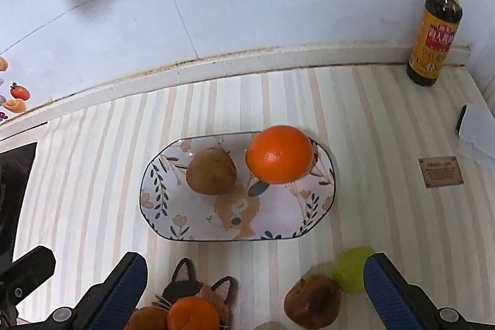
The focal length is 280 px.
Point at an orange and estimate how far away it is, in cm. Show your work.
Position in the image: (279, 154)
Edge pixels: (246, 154), (313, 154)
Apparent span = 313 - 246 = 67 px
Real span ~ 8.3 cm
Depth = focal length * real span / apparent span = 280 * 8.3 / 67 = 34.7 cm
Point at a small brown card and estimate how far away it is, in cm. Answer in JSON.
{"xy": [438, 170], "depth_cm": 36.2}
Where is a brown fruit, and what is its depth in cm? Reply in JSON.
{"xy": [313, 300], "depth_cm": 27.0}
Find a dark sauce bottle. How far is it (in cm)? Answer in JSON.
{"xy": [441, 14], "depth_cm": 29.2}
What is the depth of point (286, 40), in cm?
43.9
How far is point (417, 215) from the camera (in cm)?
34.2
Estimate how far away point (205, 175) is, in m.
0.349
